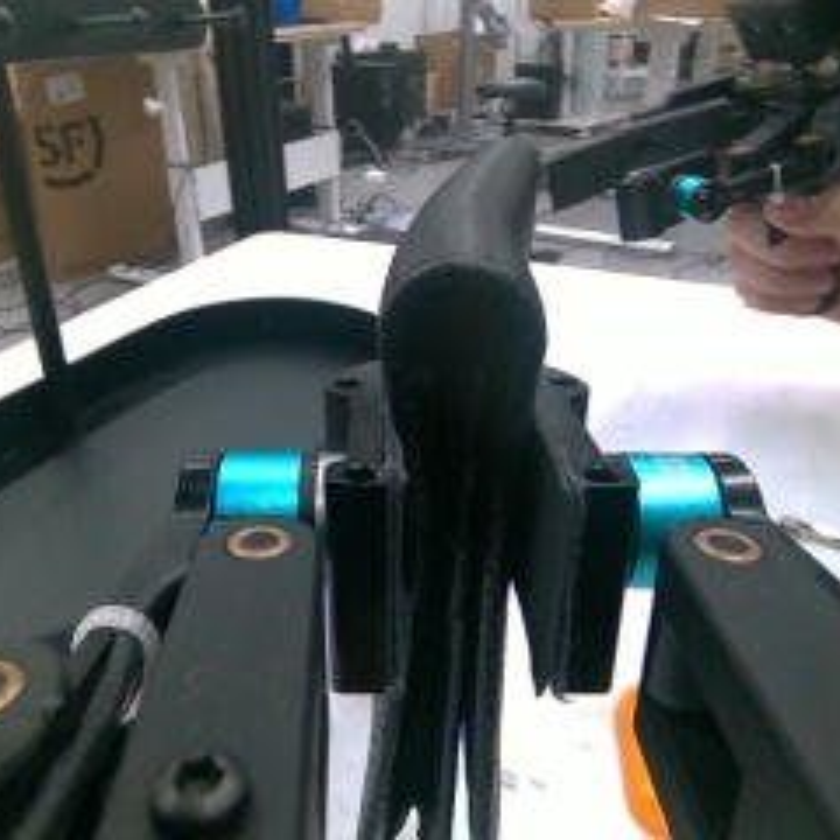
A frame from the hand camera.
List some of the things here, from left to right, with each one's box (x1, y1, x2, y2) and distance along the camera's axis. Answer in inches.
- brown cardboard box: [14, 56, 175, 280]; 94.8 in
- brown cardboard box: [413, 32, 497, 108]; 179.3 in
- orange plastic object: [616, 690, 672, 840]; 7.9 in

